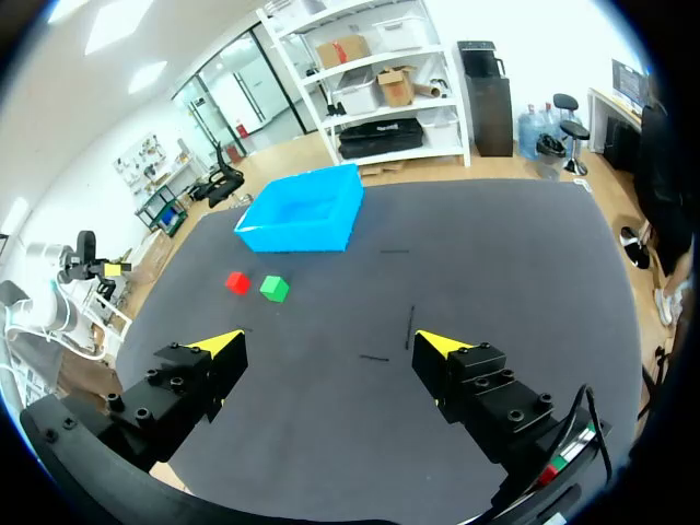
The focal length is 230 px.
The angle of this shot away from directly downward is 43°.
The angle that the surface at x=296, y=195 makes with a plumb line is 7°.
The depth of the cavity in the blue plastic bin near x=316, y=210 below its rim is 7.0 centimeters.
